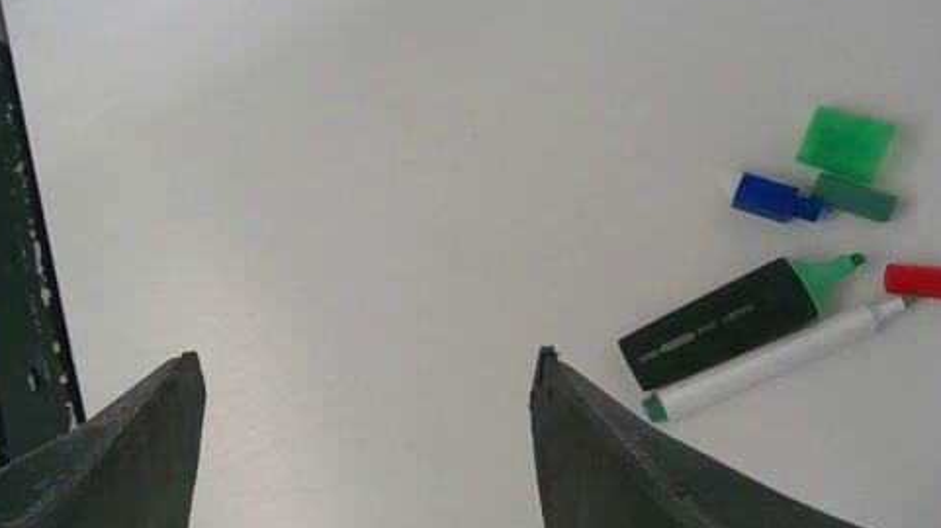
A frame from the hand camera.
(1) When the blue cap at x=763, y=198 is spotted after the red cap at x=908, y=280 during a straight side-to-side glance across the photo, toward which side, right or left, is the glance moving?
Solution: left
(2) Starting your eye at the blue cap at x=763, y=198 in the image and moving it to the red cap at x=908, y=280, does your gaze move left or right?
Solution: right
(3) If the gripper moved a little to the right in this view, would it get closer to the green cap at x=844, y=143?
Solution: yes
